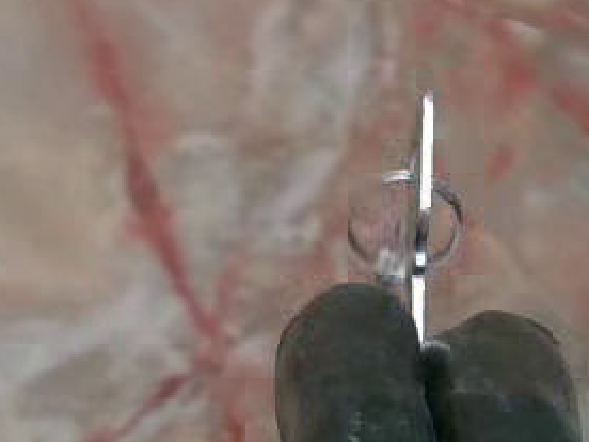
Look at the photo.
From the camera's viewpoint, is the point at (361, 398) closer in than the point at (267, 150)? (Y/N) Y.
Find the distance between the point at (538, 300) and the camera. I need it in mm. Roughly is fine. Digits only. 618
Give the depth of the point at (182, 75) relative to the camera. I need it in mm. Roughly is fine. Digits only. 426
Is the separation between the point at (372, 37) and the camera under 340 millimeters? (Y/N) N.
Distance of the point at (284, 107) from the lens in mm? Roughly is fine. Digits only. 456
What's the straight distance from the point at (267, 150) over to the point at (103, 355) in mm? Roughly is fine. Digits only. 150
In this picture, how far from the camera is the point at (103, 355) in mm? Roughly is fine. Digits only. 495
